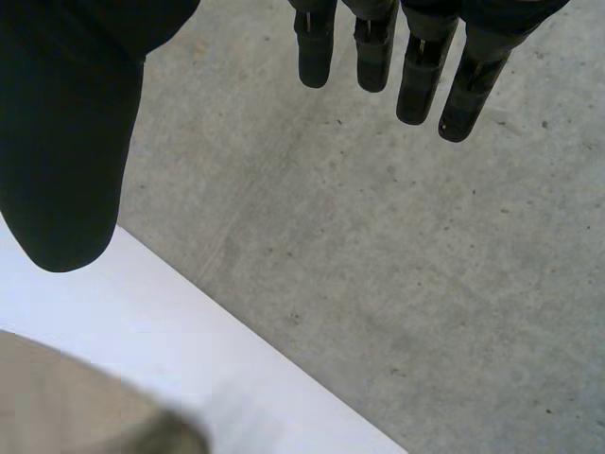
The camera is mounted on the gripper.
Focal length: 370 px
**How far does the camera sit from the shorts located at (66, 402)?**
about 14.5 inches

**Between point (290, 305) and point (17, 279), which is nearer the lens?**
point (17, 279)

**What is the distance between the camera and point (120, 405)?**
about 15.8 inches

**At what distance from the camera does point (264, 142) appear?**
about 28.4 inches

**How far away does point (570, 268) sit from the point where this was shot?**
about 23.6 inches

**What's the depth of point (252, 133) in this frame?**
about 28.6 inches

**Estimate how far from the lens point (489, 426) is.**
about 25.0 inches

